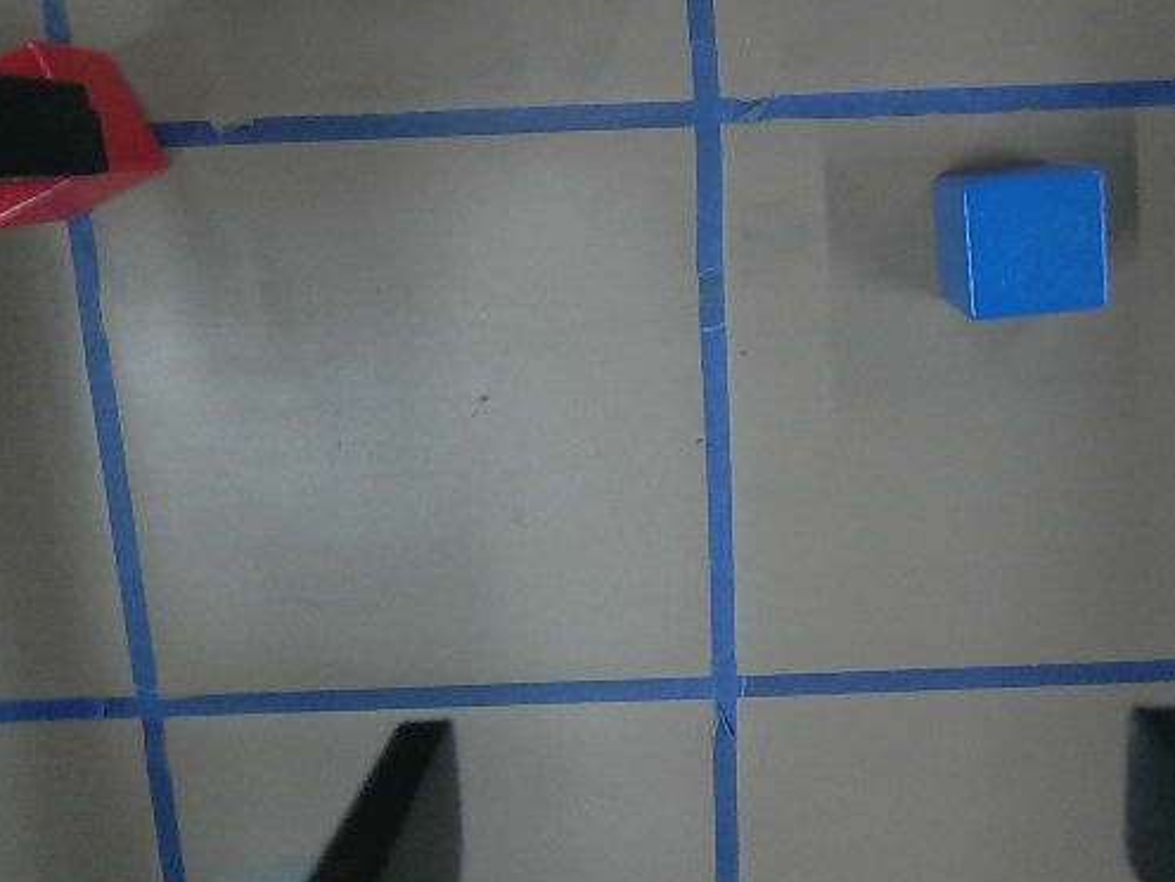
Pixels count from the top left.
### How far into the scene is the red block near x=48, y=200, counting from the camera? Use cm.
38.1cm

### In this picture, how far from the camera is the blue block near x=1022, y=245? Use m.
0.383m

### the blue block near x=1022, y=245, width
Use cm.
5.9cm

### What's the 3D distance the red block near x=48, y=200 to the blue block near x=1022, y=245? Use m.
0.340m

